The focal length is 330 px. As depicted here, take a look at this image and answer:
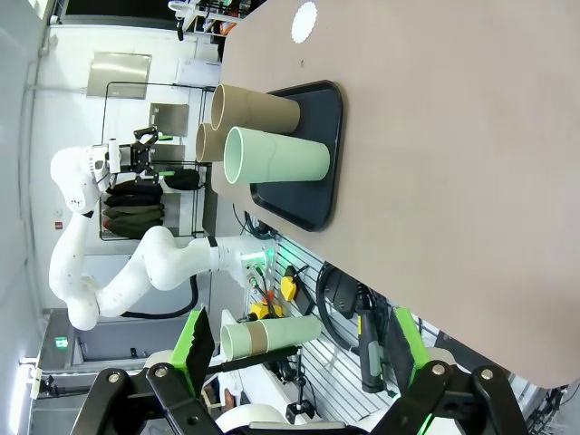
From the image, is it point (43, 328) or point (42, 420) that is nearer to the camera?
point (42, 420)

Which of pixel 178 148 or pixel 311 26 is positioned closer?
pixel 311 26

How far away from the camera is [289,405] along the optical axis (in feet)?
2.768

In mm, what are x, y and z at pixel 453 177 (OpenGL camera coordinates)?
(182, 56, -334)

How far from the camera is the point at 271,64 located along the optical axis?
721 mm

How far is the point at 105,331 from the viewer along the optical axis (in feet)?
13.943

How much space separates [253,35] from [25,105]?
383.8cm

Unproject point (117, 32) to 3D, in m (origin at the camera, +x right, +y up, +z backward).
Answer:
(-2.239, 2.507, -3.256)

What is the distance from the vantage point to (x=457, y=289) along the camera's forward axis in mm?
333

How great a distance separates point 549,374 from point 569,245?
12.7cm

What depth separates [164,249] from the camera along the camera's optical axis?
3.059 feet

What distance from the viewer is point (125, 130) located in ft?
12.276

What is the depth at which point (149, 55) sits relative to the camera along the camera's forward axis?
356.9cm

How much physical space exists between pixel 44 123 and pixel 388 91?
444.4 centimetres

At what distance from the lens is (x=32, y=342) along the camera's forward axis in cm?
310.9

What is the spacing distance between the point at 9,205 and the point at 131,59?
2.362 meters

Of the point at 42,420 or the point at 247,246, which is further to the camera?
the point at 42,420

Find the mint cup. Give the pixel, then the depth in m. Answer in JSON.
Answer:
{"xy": [276, 157], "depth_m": 0.478}
